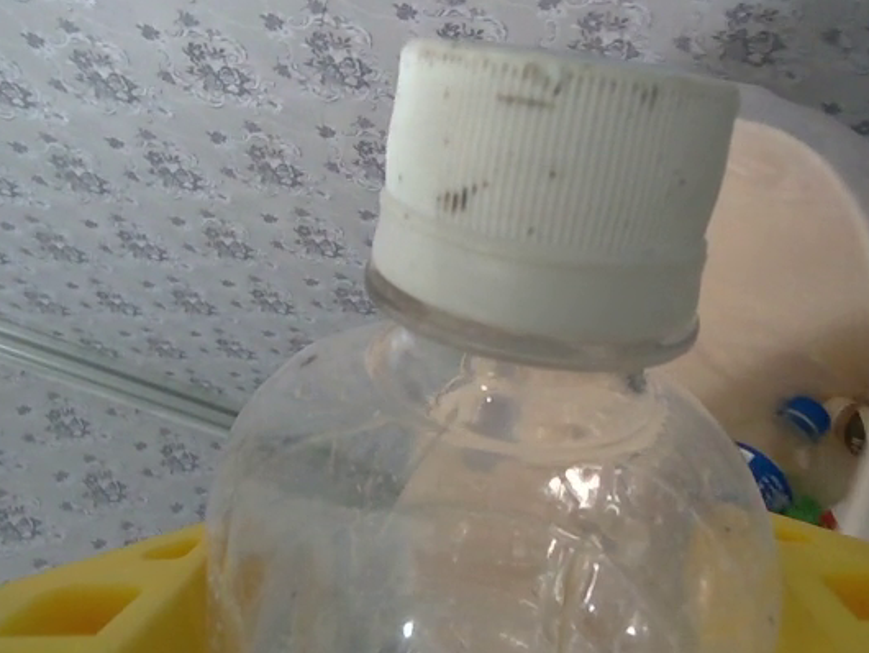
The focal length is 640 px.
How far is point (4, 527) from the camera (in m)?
0.658
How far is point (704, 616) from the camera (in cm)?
6.9
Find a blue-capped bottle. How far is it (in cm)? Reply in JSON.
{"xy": [804, 419], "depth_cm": 44.5}
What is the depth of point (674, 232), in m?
0.076
